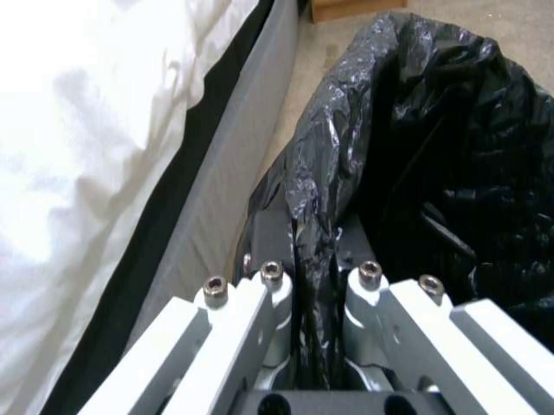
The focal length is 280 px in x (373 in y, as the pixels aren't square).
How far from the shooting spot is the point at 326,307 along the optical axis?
0.094 meters

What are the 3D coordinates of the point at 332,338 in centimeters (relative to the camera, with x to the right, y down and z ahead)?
(1.9, 3.3, 9.4)

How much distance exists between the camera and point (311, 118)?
0.384 feet

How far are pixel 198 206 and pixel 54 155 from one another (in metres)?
0.289

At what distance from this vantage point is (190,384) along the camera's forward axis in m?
0.060

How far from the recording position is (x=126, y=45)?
0.293 meters

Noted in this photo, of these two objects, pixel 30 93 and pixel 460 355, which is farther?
pixel 30 93

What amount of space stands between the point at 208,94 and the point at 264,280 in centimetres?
53.3

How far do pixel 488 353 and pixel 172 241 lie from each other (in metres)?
0.434

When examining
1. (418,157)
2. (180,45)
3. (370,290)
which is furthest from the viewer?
(180,45)

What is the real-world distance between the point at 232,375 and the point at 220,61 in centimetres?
63.2

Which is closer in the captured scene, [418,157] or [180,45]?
[418,157]

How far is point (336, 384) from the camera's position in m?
0.095

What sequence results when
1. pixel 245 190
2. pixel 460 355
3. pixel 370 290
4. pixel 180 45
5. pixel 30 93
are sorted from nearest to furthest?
pixel 460 355 → pixel 370 290 → pixel 30 93 → pixel 180 45 → pixel 245 190

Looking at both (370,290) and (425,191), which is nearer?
(370,290)

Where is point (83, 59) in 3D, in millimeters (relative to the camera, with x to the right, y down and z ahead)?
(-170, -98, 248)

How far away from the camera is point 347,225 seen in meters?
0.109

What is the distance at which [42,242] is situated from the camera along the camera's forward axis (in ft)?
0.703

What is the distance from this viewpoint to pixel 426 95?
0.136 metres

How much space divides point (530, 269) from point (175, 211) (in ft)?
1.411

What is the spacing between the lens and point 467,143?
0.156 m

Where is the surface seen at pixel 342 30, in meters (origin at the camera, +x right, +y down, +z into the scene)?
(0.279, -0.558, 1.184)

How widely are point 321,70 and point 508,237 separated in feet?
3.154
